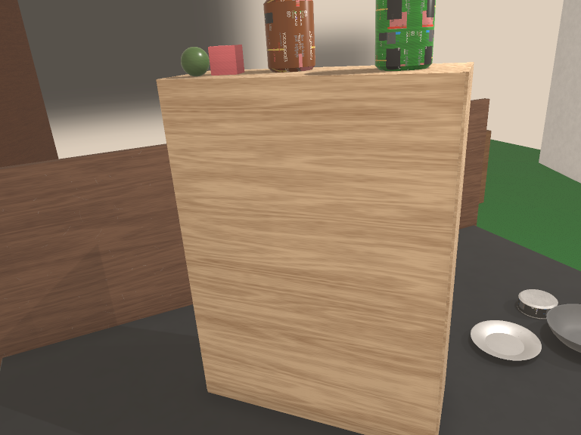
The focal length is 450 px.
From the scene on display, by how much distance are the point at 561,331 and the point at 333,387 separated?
57.6 centimetres

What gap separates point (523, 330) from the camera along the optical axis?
999mm

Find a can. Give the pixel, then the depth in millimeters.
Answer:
(535, 303), 1057 millimeters

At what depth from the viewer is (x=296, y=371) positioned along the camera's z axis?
78.9 cm

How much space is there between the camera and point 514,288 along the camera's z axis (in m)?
1.184

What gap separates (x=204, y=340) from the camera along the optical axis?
0.850m

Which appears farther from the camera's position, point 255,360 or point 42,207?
point 42,207

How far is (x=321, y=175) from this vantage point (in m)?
0.633

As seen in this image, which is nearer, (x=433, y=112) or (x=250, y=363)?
(x=433, y=112)

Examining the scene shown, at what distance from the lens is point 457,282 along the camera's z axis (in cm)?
123.3

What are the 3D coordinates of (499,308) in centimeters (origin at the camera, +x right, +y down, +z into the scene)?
(51.5, 22.5, 110.6)

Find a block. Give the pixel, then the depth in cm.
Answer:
[226, 60], 68.4 cm

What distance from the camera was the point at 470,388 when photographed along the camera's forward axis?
86.7 centimetres

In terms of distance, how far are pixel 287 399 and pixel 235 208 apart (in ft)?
1.228

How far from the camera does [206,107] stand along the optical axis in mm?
664

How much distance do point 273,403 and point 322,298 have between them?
0.885 ft

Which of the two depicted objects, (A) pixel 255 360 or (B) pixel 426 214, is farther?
(A) pixel 255 360

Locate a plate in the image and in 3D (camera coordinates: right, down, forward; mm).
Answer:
[505, 340], at (474, 270, 987)

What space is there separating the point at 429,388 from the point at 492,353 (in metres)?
0.318

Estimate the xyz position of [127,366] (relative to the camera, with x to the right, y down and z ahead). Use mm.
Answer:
(-357, 327, 989)

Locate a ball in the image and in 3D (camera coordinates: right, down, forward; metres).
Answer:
[194,61], at (-0.141, -0.230, 0.667)
